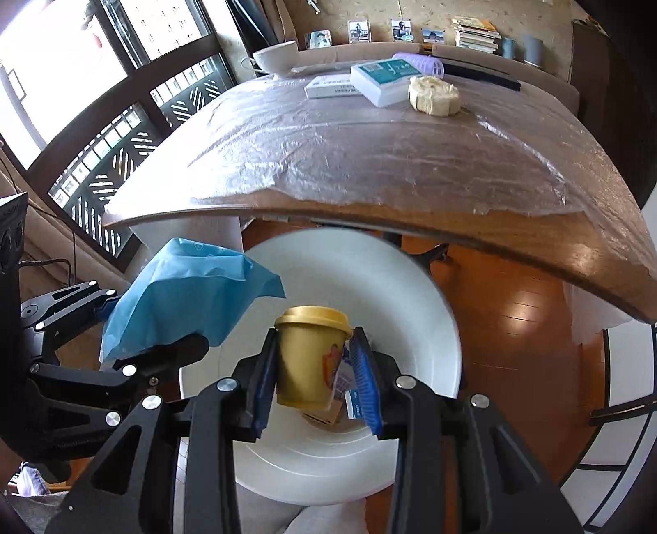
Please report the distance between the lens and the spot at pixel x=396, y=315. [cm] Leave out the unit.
25.5
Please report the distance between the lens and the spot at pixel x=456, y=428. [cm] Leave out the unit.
6.1
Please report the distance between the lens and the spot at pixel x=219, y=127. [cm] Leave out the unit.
28.4
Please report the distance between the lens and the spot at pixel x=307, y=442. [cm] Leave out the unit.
28.5
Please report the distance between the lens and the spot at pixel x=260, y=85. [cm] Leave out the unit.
37.3
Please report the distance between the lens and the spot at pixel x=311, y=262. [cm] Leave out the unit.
28.9
